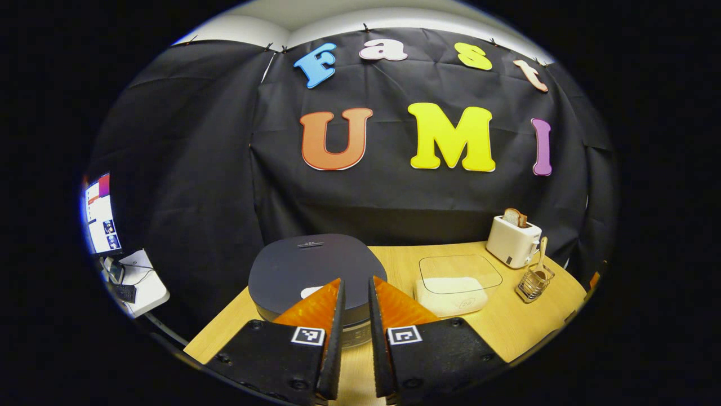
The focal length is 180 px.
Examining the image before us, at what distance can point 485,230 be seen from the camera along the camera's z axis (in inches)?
23.63

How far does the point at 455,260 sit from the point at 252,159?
927 mm

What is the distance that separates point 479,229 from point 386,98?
70.7 centimetres

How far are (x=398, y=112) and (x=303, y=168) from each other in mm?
449

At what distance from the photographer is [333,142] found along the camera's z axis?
65.5 cm

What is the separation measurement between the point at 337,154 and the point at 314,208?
0.862 feet

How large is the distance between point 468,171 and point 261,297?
695 mm

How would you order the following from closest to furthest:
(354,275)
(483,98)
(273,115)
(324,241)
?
(354,275) < (324,241) < (483,98) < (273,115)

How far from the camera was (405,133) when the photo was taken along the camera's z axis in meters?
0.591

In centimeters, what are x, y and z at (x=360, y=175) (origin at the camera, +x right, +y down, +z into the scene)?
(0.1, -12.7, 65.0)

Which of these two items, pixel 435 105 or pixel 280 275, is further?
pixel 435 105

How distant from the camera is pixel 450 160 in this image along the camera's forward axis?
1.839 feet

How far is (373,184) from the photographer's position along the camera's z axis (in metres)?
0.645

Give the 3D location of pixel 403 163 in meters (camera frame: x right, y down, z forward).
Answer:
(0.155, -0.172, 0.613)

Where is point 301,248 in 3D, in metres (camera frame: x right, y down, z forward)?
(-0.106, 0.089, 0.304)

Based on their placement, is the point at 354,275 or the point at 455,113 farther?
the point at 455,113

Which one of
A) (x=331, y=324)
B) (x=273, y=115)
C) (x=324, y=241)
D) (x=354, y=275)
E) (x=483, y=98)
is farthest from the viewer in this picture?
(x=273, y=115)

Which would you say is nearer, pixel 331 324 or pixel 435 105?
pixel 331 324

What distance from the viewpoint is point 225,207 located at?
625mm

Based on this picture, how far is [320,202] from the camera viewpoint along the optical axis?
27.04 inches

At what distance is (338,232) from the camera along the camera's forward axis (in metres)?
0.725

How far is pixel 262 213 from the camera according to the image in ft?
2.479

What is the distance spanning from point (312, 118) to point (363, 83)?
0.278m
